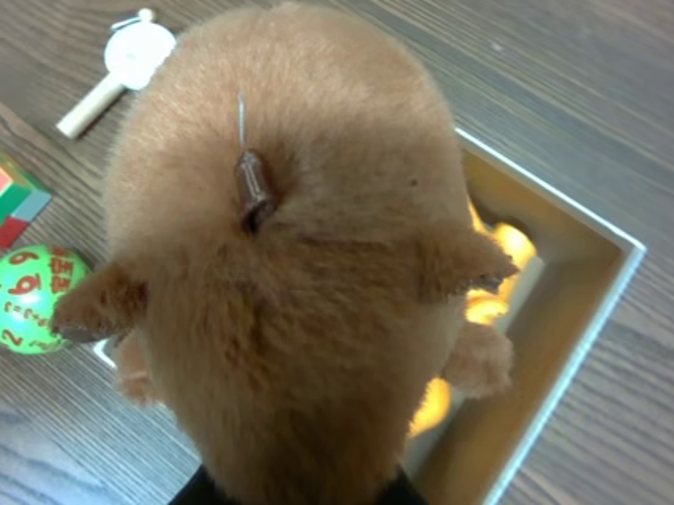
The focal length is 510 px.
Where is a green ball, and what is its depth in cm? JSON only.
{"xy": [38, 270], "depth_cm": 28.8}
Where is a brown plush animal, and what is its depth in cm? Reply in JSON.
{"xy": [291, 321], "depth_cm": 6.5}
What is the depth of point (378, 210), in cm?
7.1
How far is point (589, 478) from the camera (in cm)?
31.2
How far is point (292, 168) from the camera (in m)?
0.071
